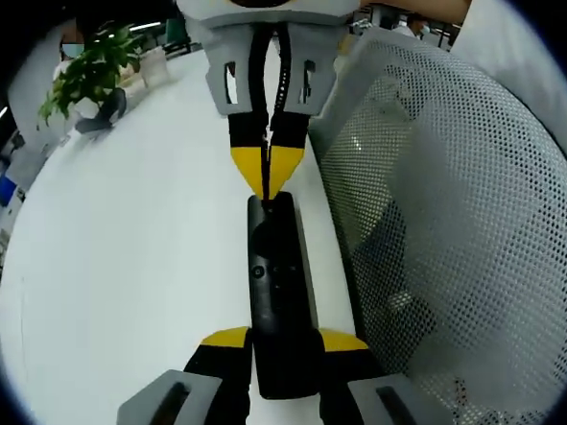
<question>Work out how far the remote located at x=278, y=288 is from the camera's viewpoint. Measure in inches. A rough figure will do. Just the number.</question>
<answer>5</answer>
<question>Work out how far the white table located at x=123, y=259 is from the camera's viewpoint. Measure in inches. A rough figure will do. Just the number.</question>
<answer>7</answer>
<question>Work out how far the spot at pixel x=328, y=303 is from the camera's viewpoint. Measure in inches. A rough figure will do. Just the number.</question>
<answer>6</answer>
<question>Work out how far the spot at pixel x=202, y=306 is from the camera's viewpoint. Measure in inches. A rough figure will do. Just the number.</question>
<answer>6</answer>
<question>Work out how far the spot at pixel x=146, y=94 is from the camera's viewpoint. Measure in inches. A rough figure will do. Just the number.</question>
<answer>18</answer>
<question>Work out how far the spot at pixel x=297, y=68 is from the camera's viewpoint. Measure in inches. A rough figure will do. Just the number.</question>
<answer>4</answer>
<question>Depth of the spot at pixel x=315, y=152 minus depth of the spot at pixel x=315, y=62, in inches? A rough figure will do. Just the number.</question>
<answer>6</answer>
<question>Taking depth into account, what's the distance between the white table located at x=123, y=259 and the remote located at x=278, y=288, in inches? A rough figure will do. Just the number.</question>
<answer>7</answer>
